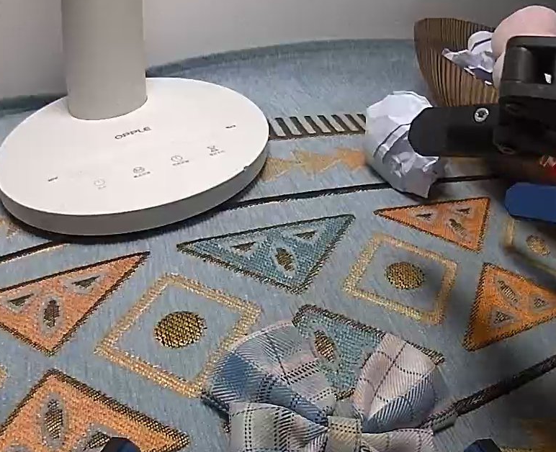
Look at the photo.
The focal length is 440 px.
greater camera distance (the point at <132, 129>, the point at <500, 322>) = The point at <132, 129>.
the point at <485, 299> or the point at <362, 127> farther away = The point at <362, 127>.
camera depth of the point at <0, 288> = 16.4 centimetres.
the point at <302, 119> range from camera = 29.7 centimetres.
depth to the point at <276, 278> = 18.1 centimetres.
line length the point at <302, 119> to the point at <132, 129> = 11.5 centimetres.
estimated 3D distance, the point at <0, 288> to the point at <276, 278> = 12.1 centimetres.
